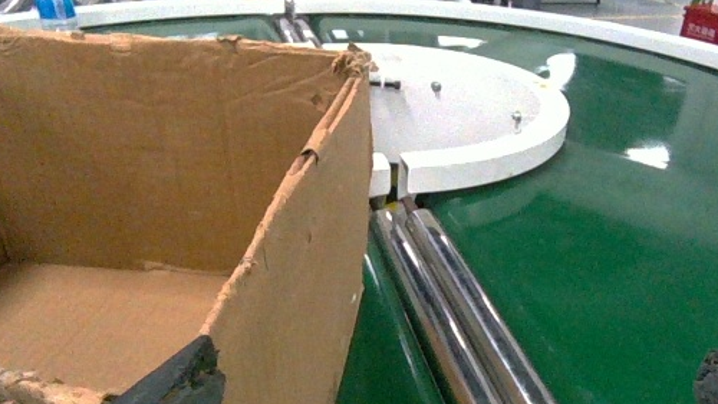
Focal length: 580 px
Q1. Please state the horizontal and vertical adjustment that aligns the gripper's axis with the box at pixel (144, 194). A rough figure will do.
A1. left: 22 centimetres, then down: 13 centimetres

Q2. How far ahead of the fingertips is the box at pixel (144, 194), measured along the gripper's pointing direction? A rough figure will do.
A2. roughly 32 centimetres

